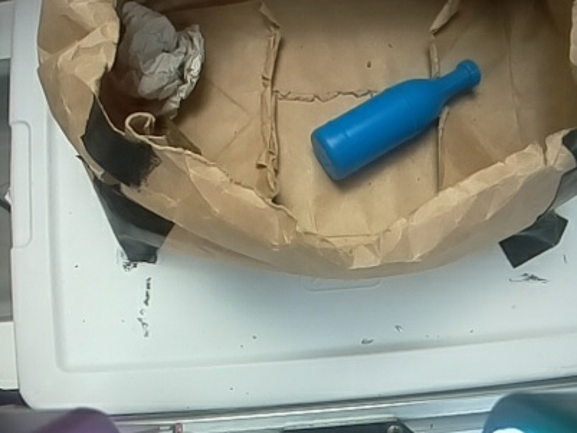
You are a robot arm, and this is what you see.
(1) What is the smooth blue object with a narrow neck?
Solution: A bottle
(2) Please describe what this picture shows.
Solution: The picture shows an open brown paper bag, secured with black tape to a white surface, containing a blue bottle and a crumpled ball of whitish-grey paper.
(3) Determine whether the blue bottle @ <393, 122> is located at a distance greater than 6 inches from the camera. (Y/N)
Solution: Y.
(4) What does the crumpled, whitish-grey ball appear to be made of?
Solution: Paper
